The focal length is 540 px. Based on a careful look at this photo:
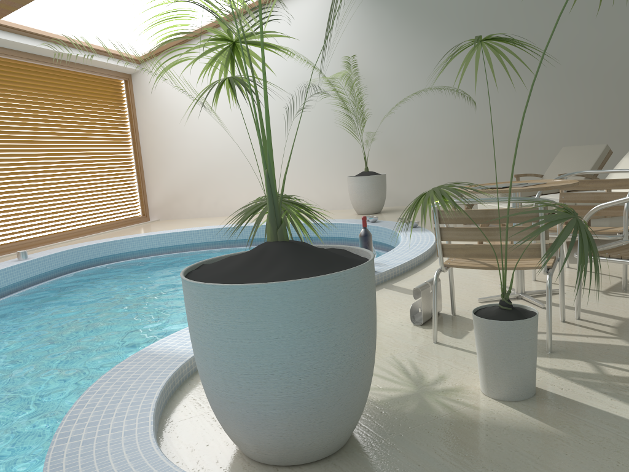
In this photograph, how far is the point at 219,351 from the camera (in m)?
1.64

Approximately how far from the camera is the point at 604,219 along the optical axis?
6.35 metres

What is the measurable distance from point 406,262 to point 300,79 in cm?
653

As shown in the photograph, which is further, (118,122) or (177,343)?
(118,122)

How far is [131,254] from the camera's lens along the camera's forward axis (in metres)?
8.15

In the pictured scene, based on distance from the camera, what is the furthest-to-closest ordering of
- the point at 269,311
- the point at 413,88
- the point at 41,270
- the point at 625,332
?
the point at 413,88, the point at 41,270, the point at 625,332, the point at 269,311

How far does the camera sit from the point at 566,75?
8.94 m

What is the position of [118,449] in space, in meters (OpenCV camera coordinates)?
(-0.65, 0.71, 1.82)

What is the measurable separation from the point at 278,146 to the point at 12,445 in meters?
8.34

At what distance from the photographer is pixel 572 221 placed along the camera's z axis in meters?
1.78

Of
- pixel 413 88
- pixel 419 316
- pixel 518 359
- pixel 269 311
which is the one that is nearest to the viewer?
pixel 269 311

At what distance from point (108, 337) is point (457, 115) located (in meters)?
7.24

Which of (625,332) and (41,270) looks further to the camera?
(41,270)

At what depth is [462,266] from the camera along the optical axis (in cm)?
288

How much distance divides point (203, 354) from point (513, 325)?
1136mm

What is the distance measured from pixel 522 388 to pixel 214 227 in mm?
6742

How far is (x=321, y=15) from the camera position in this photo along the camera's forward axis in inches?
388

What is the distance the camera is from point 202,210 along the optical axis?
1112cm

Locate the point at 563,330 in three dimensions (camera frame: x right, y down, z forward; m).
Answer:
(1.29, 0.49, 2.82)

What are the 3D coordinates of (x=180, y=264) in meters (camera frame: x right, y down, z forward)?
(-1.81, 0.38, 7.33)

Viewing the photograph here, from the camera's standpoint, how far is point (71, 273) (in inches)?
288

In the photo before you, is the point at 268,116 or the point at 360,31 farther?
the point at 360,31

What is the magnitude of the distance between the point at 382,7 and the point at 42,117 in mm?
6111
